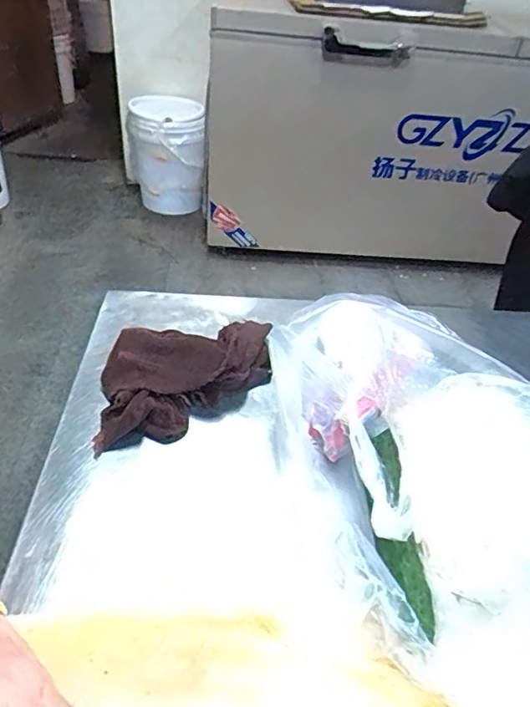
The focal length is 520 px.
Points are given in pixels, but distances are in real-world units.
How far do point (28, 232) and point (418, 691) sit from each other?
219.8 centimetres

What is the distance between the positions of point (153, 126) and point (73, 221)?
52.3 centimetres

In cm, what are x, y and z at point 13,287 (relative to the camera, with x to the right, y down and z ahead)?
(-88.5, -23.4, 184.7)

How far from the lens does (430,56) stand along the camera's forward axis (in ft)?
5.289

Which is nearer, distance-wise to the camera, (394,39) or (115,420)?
(115,420)

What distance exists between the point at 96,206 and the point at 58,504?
2.196 m

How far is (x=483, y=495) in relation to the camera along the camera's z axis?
353 millimetres

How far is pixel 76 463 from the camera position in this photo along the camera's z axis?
393 mm

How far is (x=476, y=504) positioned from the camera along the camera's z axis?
353 mm

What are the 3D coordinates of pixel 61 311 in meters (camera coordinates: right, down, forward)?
(-0.691, -0.143, 1.781)

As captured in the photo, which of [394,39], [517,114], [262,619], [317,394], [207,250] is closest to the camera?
[262,619]

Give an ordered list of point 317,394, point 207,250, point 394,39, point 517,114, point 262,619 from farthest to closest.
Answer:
point 207,250
point 517,114
point 394,39
point 317,394
point 262,619

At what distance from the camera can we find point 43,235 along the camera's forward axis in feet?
7.036

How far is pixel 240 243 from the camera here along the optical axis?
205.1 cm

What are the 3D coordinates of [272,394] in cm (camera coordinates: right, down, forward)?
(0.6, 3.6, 47.1)

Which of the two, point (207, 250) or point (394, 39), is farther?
point (207, 250)

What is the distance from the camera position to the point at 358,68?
5.057 feet

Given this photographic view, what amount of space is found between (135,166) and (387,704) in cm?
235.3

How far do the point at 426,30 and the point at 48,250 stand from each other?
5.083 ft

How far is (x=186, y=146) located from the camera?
208.8 cm

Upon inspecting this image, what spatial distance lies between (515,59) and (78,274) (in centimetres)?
161.5

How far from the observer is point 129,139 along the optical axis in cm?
225.1

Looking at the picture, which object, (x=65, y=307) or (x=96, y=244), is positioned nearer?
(x=65, y=307)
